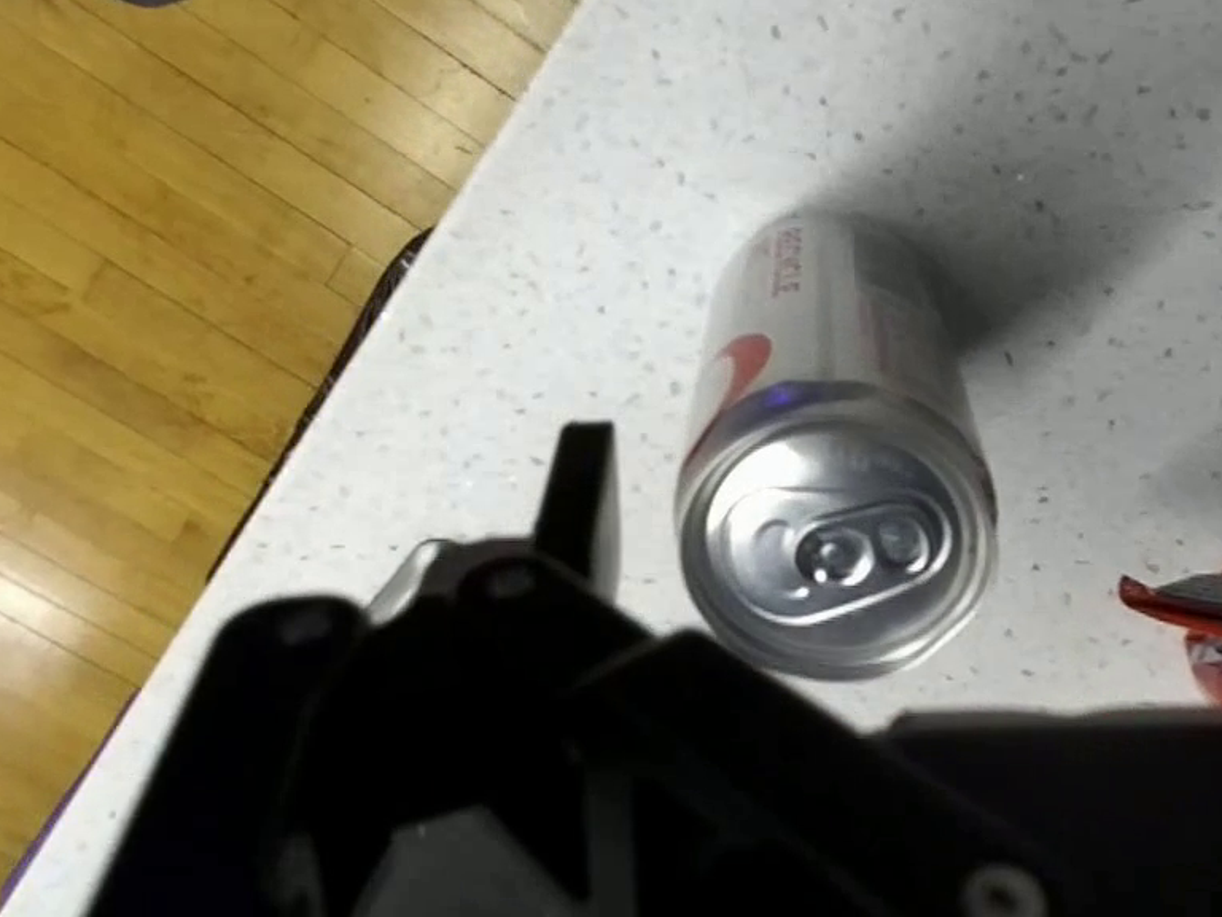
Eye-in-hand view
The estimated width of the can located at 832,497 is 50mm.
